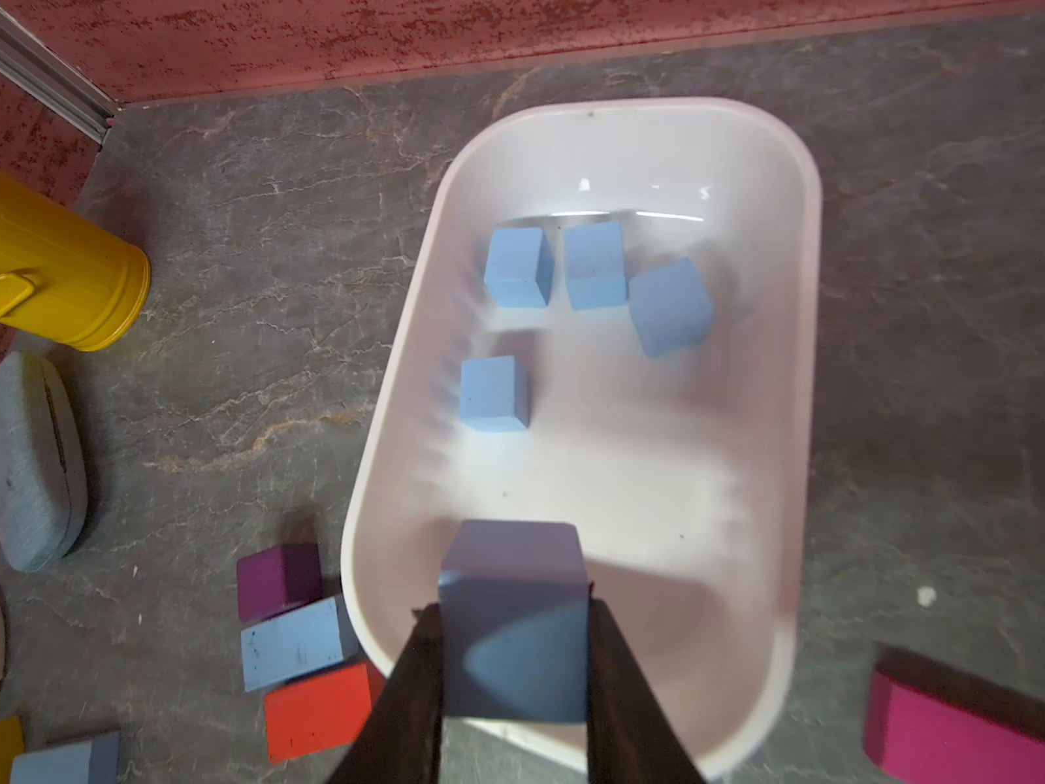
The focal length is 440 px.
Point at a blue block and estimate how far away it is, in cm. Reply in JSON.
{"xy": [514, 592], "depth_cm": 8.5}
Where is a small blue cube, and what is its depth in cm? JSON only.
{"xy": [519, 257], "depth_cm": 23.4}
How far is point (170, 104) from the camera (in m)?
0.426
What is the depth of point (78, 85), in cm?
45.6
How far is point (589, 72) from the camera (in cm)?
29.6
